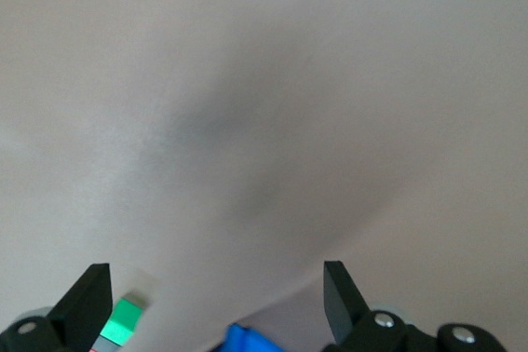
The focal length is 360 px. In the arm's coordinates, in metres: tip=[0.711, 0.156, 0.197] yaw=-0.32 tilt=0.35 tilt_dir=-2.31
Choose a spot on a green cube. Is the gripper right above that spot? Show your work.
Green cube: pixel (125, 319)
Spot straight below the gripper: (258, 109)
Gap right in the image ≈ -0.170 m
Gap up in the image ≈ -0.290 m
Image right, in the arm's axes = (cos(yaw), sin(yaw)) = (cos(-0.32), sin(-0.32)) = (0.949, -0.315)
Image up, in the arm's axes = (-sin(yaw), cos(yaw)) = (0.315, 0.949)
Move = gap right × image right + gap up × image up = -0.170 × (0.949, -0.315) + (-0.290) × (0.315, 0.949) = (-0.253, -0.222) m
Goal = tip + move = (0.711, 0.156) + (-0.253, -0.222) = (0.458, -0.066) m
Distance to move = √((-0.253)² + (-0.222)²) = 0.337 m
Lined up (within 0.02 m)? 0.337 ≥ 0.02, so no
